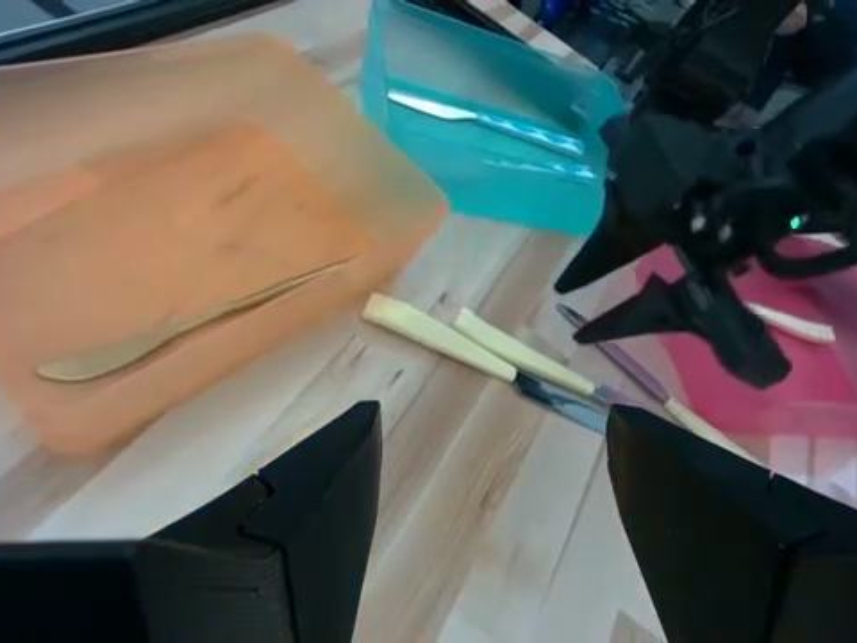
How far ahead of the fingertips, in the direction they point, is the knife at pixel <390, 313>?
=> 0.257 metres
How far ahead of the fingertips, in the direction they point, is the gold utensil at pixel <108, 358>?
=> 0.171 metres
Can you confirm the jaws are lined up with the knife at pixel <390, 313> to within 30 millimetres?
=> Nope
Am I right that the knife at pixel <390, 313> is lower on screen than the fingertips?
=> Nope
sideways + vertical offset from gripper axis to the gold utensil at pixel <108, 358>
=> Left 0.180 metres / down 0.059 metres
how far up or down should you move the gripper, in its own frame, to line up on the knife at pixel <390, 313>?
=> Down 0.064 metres
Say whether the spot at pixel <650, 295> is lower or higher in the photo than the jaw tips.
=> Higher
